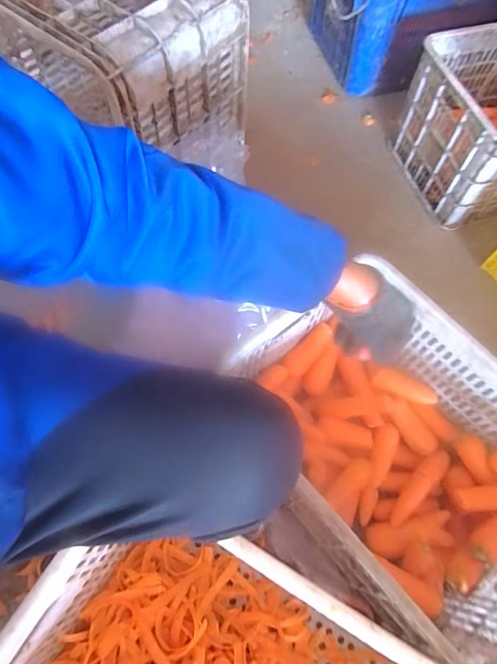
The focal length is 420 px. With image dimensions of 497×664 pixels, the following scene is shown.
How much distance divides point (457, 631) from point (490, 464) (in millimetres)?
274

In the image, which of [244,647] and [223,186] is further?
[244,647]

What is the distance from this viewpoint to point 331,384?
2.642 feet

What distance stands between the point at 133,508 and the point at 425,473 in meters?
0.594

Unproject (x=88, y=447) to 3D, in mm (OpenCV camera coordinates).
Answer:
(-133, 100, 343)

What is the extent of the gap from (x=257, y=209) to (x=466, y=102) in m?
0.803

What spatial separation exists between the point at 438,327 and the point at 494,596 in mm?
410

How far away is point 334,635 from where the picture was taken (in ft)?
2.194

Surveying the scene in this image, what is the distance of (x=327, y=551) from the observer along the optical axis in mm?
660

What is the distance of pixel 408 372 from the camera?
31.14 inches

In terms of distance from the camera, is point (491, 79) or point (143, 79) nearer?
point (143, 79)

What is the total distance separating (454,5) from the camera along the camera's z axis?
3.607 feet

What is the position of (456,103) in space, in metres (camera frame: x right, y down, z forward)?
(0.462, -0.494, 0.967)

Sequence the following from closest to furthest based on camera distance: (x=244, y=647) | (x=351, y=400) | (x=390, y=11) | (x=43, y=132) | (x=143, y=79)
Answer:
(x=43, y=132) < (x=143, y=79) < (x=244, y=647) < (x=351, y=400) < (x=390, y=11)

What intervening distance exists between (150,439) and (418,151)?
1.074 m

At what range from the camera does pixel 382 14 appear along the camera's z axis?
3.603ft

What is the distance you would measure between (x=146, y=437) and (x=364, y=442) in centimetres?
52.1

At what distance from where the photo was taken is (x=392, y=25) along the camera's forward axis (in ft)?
3.678

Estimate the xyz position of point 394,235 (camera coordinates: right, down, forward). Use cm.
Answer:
(38.4, -23.9, 111.4)

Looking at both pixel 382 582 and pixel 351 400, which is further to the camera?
pixel 351 400

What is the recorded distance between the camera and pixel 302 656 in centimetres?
63.9

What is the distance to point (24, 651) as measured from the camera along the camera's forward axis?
0.444 metres

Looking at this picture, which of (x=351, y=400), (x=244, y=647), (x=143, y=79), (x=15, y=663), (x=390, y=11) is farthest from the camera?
(x=390, y=11)
